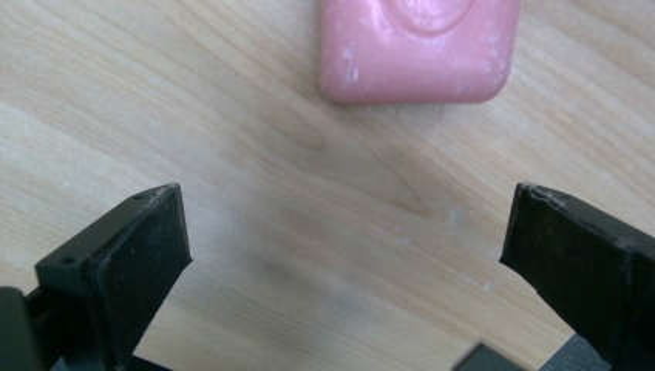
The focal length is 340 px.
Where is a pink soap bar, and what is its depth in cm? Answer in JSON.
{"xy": [413, 50], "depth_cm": 8.1}
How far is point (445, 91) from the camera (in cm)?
8.7
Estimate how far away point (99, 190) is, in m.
0.12
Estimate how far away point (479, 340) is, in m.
0.14
